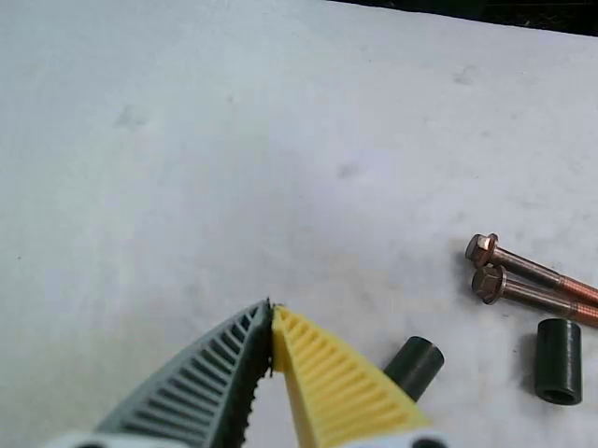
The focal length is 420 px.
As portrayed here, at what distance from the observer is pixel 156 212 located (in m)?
0.241

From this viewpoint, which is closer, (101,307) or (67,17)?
(101,307)

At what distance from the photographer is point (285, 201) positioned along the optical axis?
25.1 centimetres

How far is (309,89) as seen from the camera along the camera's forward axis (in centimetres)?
32.2

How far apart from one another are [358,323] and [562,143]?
0.692 ft

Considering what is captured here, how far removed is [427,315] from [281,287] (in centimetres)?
7.4

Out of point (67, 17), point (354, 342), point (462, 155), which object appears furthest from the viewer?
point (67, 17)

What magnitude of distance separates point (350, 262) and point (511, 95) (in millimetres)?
211

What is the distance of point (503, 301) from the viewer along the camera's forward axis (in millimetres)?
217

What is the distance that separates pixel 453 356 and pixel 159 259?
0.154 m

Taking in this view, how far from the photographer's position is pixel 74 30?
1.167ft

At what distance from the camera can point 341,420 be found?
0.083m

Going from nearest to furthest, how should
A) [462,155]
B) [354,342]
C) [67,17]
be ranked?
[354,342]
[462,155]
[67,17]

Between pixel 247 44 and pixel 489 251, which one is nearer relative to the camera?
pixel 489 251

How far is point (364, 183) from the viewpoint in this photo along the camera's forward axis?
26.4 centimetres

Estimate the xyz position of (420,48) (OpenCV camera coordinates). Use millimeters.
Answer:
(104, -152, 366)

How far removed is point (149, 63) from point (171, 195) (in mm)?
142

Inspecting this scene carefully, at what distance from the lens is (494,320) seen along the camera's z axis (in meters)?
0.210

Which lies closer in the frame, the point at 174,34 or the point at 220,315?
the point at 220,315

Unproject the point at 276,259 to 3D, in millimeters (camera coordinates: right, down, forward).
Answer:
(-13, 19, 225)

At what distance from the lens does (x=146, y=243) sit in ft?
0.747

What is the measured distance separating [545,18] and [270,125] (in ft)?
1.830

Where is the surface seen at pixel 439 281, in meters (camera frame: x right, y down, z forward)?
(0.073, 0.030, 0.223)
